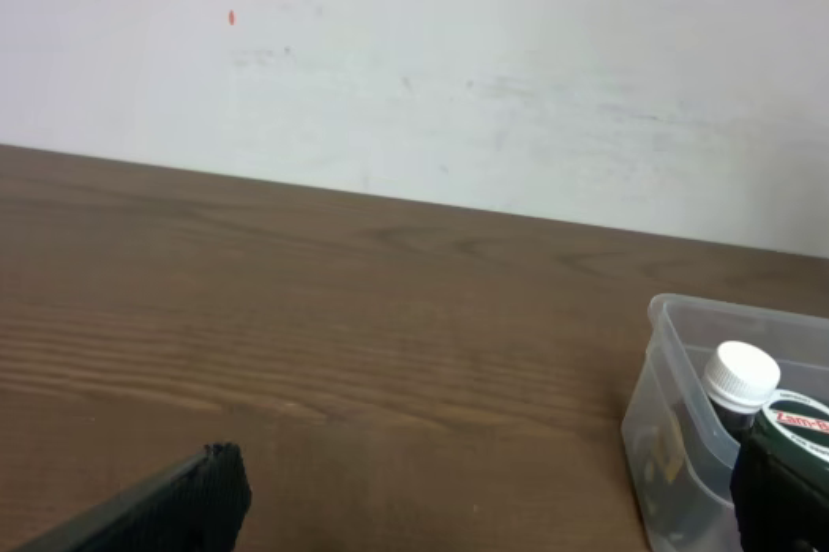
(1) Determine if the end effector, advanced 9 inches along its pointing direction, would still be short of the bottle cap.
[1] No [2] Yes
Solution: [1] No
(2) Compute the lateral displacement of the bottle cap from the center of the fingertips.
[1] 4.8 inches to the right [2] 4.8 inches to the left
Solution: [1] 4.8 inches to the right
